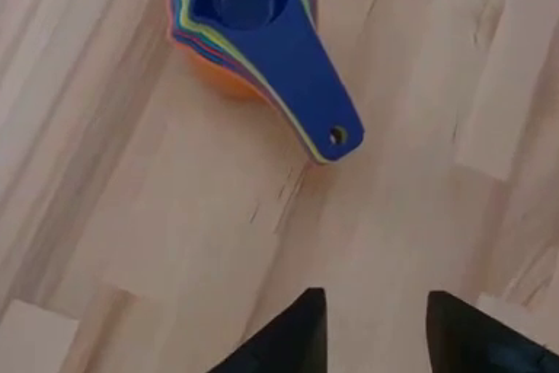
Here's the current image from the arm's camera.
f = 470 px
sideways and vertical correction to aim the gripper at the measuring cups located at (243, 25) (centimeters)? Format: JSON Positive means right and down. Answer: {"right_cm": -6.4, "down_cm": -7.5}
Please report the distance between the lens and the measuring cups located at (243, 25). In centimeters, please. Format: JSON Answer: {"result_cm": 25.4}
